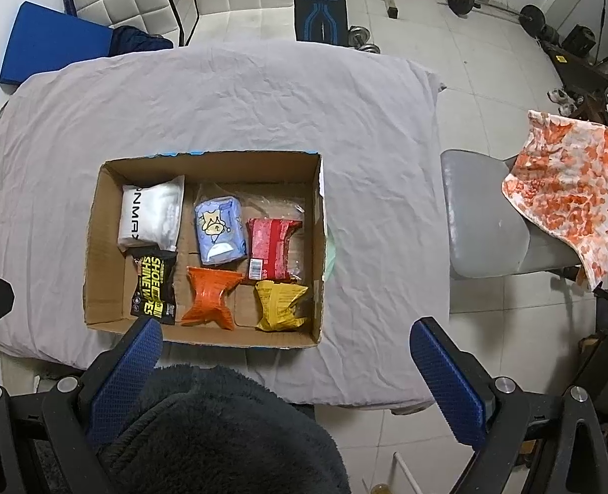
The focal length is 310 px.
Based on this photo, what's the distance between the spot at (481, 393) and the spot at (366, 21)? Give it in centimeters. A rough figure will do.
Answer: 206 cm
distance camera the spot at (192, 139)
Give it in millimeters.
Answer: 522 mm
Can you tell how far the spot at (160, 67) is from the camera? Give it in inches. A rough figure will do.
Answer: 21 in
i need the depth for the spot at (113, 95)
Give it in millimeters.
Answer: 534 mm
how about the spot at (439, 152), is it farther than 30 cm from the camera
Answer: yes
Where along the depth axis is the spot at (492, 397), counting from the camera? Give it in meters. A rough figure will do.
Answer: 0.07 m
